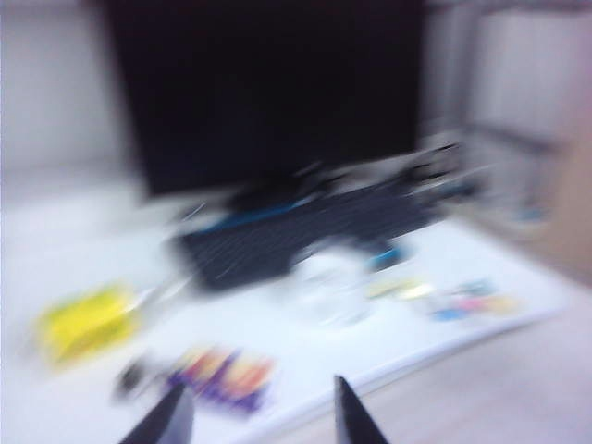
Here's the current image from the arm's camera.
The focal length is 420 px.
Operator: Less than 38 centimetres from the camera: is that where pixel column 468, row 355 is?
Robot: No.
Operator: What is the direct line distance between pixel column 577, row 389 and pixel column 6, row 197 (cm)? Roughly is fine.
Robot: 81 centimetres.
Operator: Please determine whether pixel column 413, row 66 is closer to the camera than pixel column 6, row 197.
Robot: No.
Operator: what depth is pixel column 342, row 274 at
In cm, please. Roughly is fine.
Robot: 61 centimetres.
Operator: Which of the two, pixel column 83, row 181 or pixel column 265, row 417, is further from the camera?
Robot: Pixel column 83, row 181.
Operator: Find the depth of pixel column 577, row 389. In cm, please. Roughly is fine.
Robot: 51 centimetres.
Operator: Roughly how far is pixel column 342, row 274 from pixel column 265, row 417 in the actual scene (cm)? Roughly is fine.
Robot: 25 centimetres.
Operator: If you measured straight from pixel column 413, row 66 to pixel column 83, row 181 with a ruler, what would you get (cm)? Roughly is fine.
Robot: 58 centimetres.
